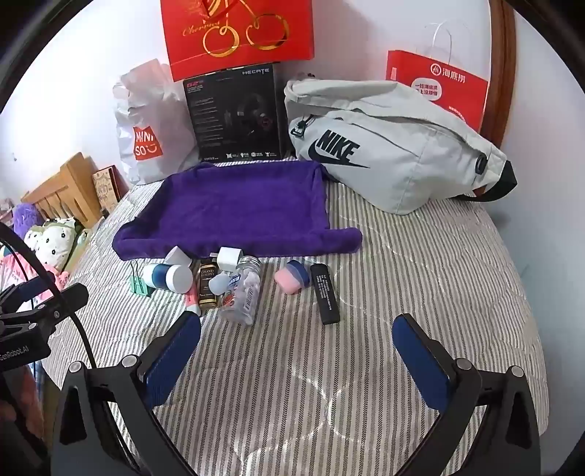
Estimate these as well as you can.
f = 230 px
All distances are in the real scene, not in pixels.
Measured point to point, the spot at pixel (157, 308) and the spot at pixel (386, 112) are 0.450 meters apart.
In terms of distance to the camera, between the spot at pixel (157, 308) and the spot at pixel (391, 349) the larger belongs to the spot at pixel (157, 308).
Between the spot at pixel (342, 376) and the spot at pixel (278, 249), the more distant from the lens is the spot at pixel (278, 249).
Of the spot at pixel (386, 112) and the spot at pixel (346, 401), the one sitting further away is the spot at pixel (386, 112).
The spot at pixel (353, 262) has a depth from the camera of 0.295 meters.
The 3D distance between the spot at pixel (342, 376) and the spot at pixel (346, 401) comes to 0.028 meters.
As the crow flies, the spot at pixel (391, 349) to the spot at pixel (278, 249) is 0.186 meters.
